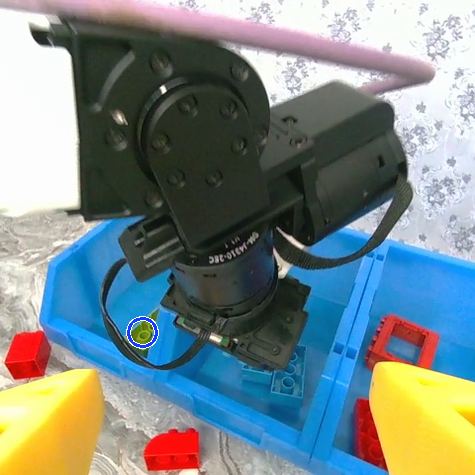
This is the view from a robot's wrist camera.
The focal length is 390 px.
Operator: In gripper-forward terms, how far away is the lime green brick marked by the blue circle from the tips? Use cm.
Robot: 28.1 centimetres
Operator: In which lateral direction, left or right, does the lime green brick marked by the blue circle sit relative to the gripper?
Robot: left
